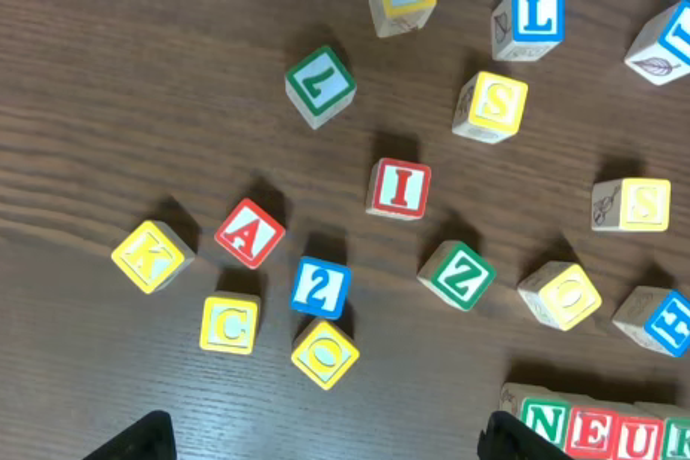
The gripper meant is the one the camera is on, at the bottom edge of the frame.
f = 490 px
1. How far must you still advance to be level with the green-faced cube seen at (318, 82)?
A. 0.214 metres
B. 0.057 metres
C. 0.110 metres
A
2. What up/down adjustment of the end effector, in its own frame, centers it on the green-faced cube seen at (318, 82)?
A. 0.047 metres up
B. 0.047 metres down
A
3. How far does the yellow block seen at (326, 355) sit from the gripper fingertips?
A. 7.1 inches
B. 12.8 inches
A
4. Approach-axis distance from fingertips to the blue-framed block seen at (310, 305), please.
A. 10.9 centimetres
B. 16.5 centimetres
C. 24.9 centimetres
B
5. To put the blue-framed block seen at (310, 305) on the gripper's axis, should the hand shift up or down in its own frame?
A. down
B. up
A
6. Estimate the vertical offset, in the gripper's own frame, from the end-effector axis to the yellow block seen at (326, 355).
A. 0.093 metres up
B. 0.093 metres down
B
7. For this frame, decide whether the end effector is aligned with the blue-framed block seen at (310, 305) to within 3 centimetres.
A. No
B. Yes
A
